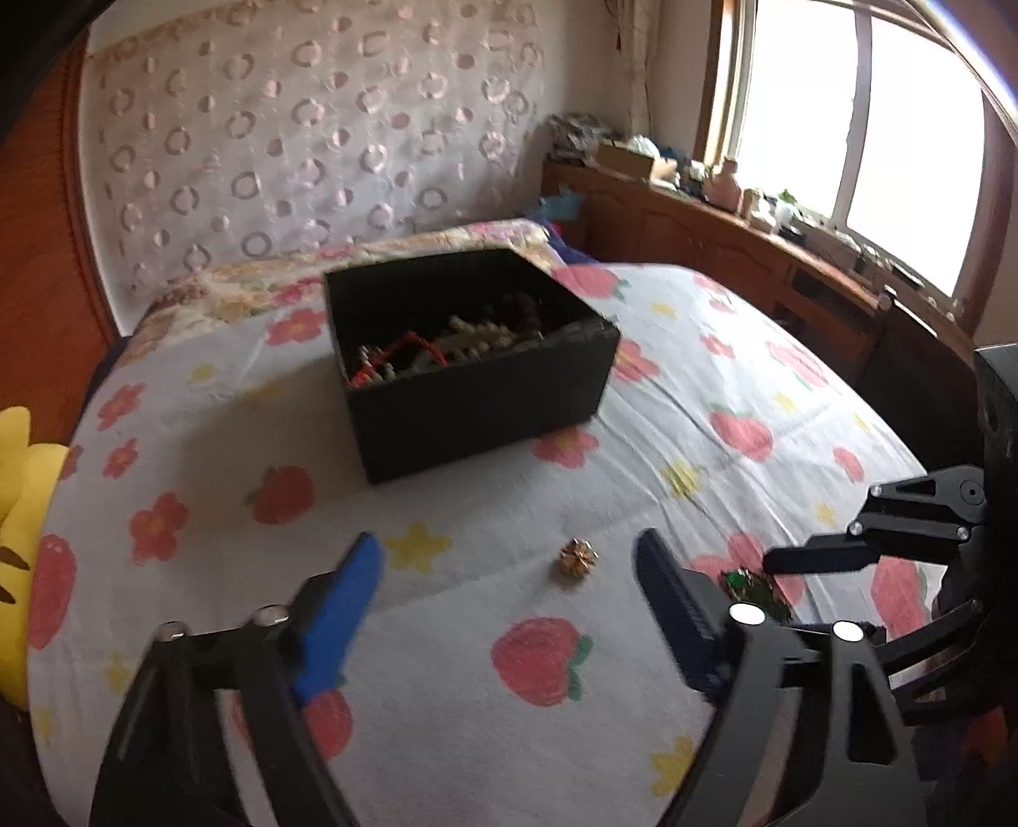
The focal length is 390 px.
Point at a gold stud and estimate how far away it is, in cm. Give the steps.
Position in the image: (576, 558)
Edge pixels: (569, 579), (584, 540)
Span in pixels = √((584 - 569)² + (579 - 540)²) = 42 px
Actual span ≈ 1.7 cm
Distance from the camera = focal length · actual span / span in pixels = 390 · 1.7 / 42 = 15.8 cm
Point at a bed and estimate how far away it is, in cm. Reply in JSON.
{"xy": [732, 395], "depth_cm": 24.6}
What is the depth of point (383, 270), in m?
0.219
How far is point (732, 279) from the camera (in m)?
1.180
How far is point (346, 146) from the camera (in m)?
1.360
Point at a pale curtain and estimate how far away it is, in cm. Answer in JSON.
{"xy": [306, 159], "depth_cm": 130.8}
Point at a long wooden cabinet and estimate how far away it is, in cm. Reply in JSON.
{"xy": [732, 236], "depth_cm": 110.9}
